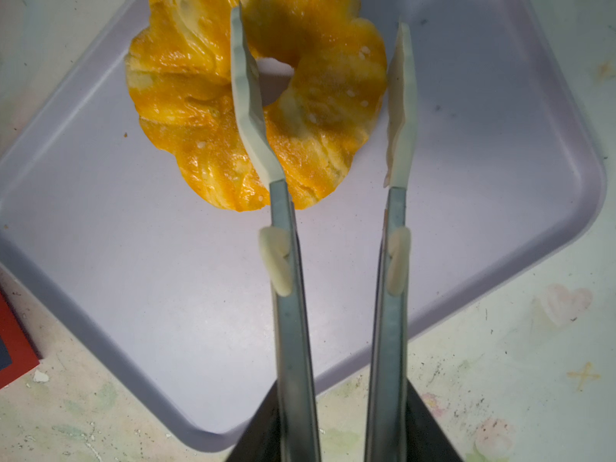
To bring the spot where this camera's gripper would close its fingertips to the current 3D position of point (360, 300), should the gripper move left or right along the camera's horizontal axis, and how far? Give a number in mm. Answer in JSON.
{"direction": "right", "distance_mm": 32}

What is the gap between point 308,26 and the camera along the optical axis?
0.13 meters

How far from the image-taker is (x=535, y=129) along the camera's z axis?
0.15 metres

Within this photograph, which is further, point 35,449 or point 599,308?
point 35,449

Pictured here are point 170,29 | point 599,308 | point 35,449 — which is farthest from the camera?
point 35,449

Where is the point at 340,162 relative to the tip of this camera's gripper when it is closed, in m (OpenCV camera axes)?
(0.008, -0.088, 0.046)

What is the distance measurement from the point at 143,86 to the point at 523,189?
0.23 m

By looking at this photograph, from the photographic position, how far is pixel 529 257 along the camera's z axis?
0.17 m

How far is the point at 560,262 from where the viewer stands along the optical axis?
0.17 m

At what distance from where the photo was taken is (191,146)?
0.473 feet

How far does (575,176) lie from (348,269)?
0.16 meters

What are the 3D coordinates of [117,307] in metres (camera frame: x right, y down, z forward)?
(-0.156, 0.060, 0.233)

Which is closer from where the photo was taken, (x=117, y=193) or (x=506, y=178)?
(x=506, y=178)

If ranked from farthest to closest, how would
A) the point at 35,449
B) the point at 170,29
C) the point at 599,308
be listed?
the point at 35,449 > the point at 599,308 > the point at 170,29

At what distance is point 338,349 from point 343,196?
4.64 inches

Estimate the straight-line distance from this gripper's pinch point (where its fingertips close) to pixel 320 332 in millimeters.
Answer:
120

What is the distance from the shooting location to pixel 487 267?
0.581 feet

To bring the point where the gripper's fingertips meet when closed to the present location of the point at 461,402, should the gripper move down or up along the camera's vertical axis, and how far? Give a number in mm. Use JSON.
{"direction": "down", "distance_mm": 85}

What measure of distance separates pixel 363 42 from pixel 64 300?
287 mm

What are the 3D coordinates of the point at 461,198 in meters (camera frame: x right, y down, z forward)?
(0.106, -0.021, 0.170)

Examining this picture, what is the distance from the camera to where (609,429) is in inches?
7.49

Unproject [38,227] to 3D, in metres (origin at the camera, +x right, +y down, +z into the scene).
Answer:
(-0.203, -0.002, 0.225)

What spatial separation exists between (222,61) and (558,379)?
1.046 feet

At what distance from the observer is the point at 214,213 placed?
0.20m

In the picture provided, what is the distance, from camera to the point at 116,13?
179 millimetres

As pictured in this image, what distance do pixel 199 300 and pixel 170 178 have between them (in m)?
0.09

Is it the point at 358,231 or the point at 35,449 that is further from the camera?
the point at 35,449
